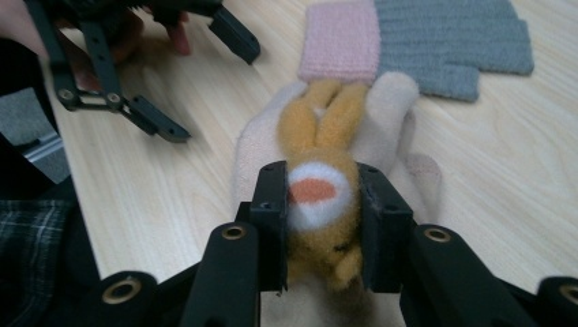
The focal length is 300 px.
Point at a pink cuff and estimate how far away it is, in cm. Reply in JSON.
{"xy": [340, 57], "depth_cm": 19.6}
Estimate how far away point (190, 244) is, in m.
0.170
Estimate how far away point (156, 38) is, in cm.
26.5
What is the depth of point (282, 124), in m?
0.107
